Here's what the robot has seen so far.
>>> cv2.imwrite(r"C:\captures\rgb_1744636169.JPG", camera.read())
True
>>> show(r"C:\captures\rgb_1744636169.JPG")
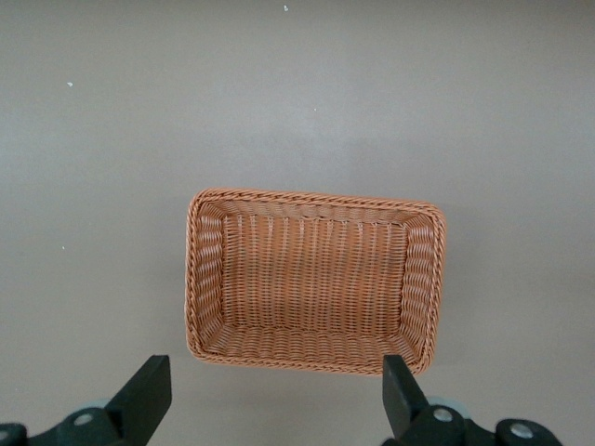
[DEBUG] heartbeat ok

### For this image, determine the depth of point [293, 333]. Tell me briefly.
Close to 541 mm.

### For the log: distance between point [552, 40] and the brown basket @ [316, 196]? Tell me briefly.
That's roughly 400 mm.

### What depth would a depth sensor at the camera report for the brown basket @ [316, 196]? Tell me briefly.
471 mm or so.

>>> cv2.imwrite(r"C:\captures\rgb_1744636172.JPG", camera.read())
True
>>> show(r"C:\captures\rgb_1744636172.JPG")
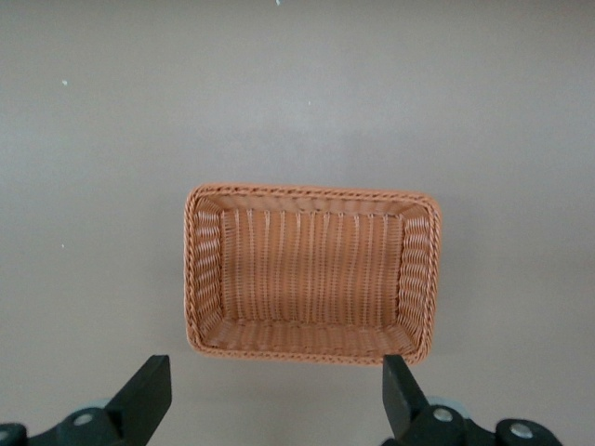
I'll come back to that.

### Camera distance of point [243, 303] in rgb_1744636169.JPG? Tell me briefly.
Roughly 544 mm.

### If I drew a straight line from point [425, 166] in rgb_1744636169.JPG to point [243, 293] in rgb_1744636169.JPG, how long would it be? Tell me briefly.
It's about 327 mm.

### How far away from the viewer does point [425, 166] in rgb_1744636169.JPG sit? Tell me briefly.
Approximately 524 mm.

